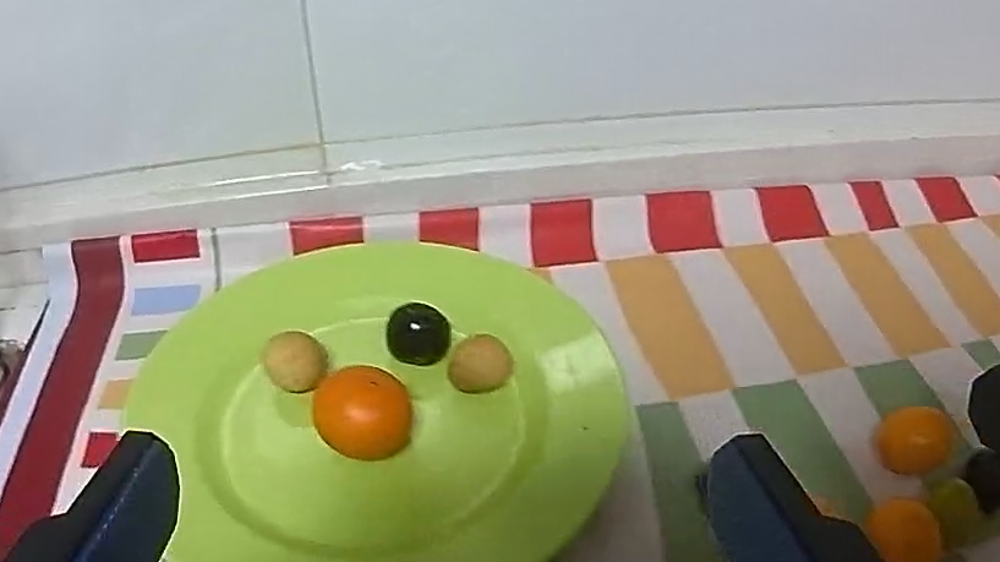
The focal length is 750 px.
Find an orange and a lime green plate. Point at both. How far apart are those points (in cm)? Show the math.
Orange: pixel (360, 410), depth: about 28.9 cm
Lime green plate: pixel (299, 532), depth: about 27.5 cm
Offset across the image: about 5.3 cm
Depth offset = 28.9 - 27.5 = 1.4 cm
Distance = sqrt(offset across the image^2 + depth offset^2) = sqrt(5.3^2 + 1.4^2) = 5.5 cm
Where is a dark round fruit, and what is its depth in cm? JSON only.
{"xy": [414, 333], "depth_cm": 33.9}
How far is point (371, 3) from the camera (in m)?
0.376
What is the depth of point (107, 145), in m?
0.403
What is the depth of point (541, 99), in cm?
41.8
